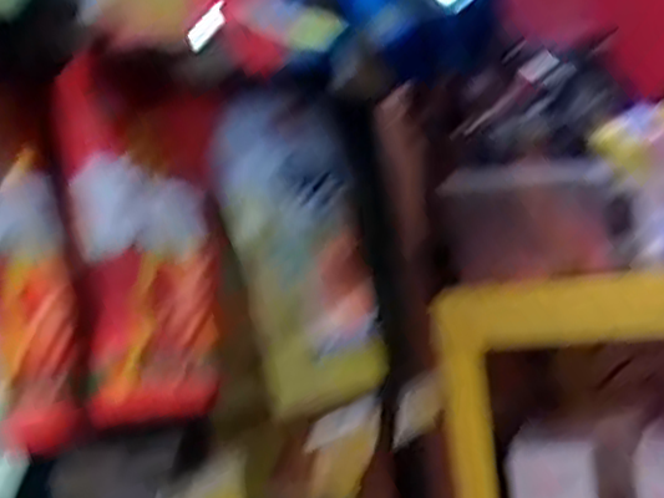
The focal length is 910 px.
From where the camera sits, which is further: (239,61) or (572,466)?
(572,466)

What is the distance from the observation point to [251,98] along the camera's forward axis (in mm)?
794

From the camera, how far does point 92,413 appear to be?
664 mm

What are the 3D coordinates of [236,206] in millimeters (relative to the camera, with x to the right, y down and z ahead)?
(-84, -38, 796)

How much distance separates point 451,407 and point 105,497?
341mm

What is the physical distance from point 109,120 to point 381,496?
1.454 ft

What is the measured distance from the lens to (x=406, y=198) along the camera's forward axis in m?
0.93

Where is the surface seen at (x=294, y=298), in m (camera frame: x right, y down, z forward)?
(-0.034, 0.044, 0.814)

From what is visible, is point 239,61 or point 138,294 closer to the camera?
point 138,294

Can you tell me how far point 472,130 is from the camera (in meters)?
0.89

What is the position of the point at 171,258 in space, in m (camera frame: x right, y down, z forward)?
(-0.128, 0.007, 0.720)

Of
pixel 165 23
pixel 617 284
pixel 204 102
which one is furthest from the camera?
pixel 617 284

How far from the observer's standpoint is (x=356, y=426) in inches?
27.78

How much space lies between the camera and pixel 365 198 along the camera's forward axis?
2.924ft

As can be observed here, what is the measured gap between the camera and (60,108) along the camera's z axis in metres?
0.65

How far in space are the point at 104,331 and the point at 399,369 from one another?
0.31 meters

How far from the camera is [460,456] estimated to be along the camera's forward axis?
923 millimetres

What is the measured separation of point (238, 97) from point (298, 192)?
10.6 centimetres

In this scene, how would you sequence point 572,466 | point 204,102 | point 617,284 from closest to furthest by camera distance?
point 204,102
point 617,284
point 572,466

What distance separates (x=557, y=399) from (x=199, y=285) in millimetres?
683

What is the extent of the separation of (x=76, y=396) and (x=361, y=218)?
1.108ft

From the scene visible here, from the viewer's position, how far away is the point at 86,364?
64.8 cm

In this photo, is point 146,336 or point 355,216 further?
point 355,216
